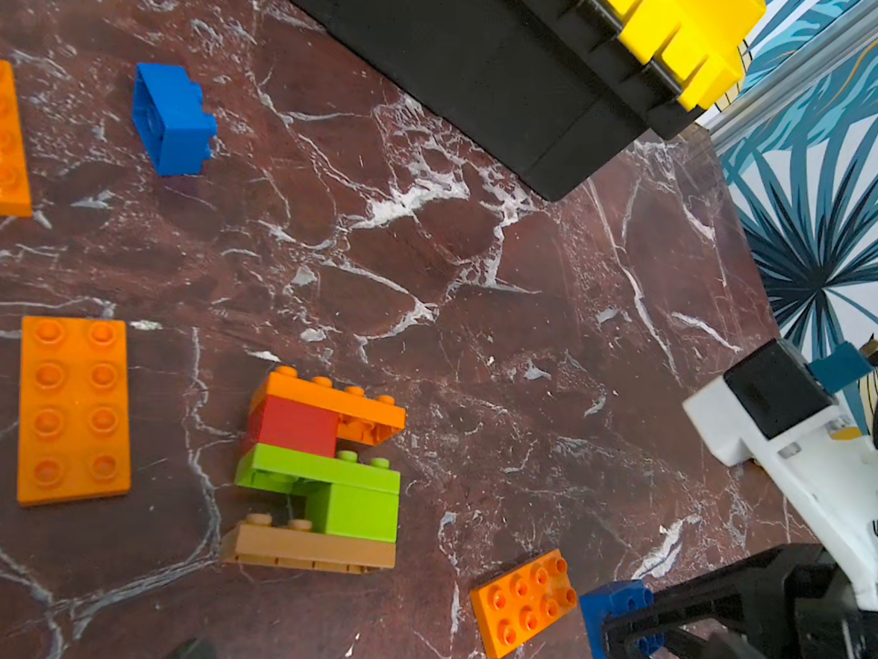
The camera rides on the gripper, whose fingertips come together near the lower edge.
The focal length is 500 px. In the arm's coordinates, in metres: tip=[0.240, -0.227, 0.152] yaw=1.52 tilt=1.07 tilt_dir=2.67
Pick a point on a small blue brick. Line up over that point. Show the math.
Small blue brick: at (173, 124)
Where the gripper would land: (240, 646)
Offset right in the picture: about -0.073 m
Offset up in the picture: about 0.193 m
Picture right, in the arm's axes = (cos(yaw), sin(yaw)) = (cos(1.52), sin(1.52)) = (0.051, 0.999)
Picture up, in the arm's axes = (-sin(yaw), cos(yaw)) = (-0.999, 0.051)
Move = offset right * picture right + offset up * picture up = -0.073 * (0.051, 0.999) + 0.193 * (-0.999, 0.051) = (-0.197, -0.063) m
Target = tip + move = (0.240, -0.227) + (-0.197, -0.063) = (0.043, -0.290) m
Distance to move = sqrt((-0.197)^2 + (-0.063)^2) = 0.207 m
Already lined up (within 0.02 m)? 0.207 >= 0.02, so no
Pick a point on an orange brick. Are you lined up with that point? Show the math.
Orange brick: at (74, 428)
Where the gripper would land: (240, 646)
Offset right in the picture: about -0.074 m
Offset up in the picture: about 0.067 m
Picture right, in the arm's axes = (cos(yaw), sin(yaw)) = (cos(1.52), sin(1.52)) = (0.051, 0.999)
Picture up, in the arm's axes = (-sin(yaw), cos(yaw)) = (-0.999, 0.051)
Move = offset right * picture right + offset up * picture up = -0.074 * (0.051, 0.999) + 0.067 * (-0.999, 0.051) = (-0.071, -0.071) m
Target = tip + move = (0.240, -0.227) + (-0.071, -0.071) = (0.169, -0.298) m
Distance to move = sqrt((-0.071)^2 + (-0.071)^2) = 0.100 m
Lined up (within 0.02 m)? 0.100 >= 0.02, so no
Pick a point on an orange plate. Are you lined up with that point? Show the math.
Orange plate: at (531, 596)
Where the gripper would land: (240, 646)
Offset right in the picture: about 0.144 m
Offset up in the picture: about 0.022 m
Picture right, in the arm's axes = (cos(yaw), sin(yaw)) = (cos(1.52), sin(1.52)) = (0.051, 0.999)
Picture up, in the arm's axes = (-sin(yaw), cos(yaw)) = (-0.999, 0.051)
Move = offset right * picture right + offset up * picture up = 0.144 * (0.051, 0.999) + 0.022 * (-0.999, 0.051) = (-0.015, 0.145) m
Target = tip + move = (0.240, -0.227) + (-0.015, 0.145) = (0.225, -0.082) m
Distance to move = sqrt((-0.015)^2 + 0.145^2) = 0.146 m
Lined up (within 0.02 m)? 0.146 >= 0.02, so no
